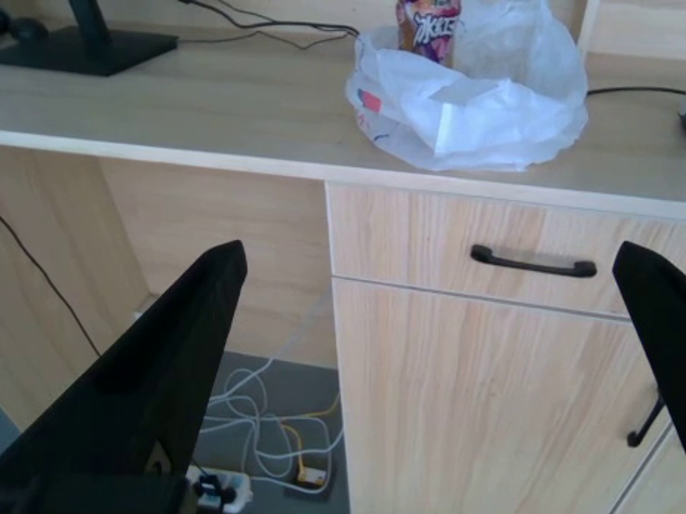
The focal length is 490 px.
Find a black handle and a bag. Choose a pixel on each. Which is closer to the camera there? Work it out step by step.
Black handle: at (482, 254), depth ≈ 46.4 cm
Bag: at (489, 116), depth ≈ 37.0 cm
Compare the depths: 37.0 < 46.4
Closer: bag
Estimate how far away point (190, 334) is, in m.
0.093
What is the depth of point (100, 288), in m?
1.087
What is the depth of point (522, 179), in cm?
42.5
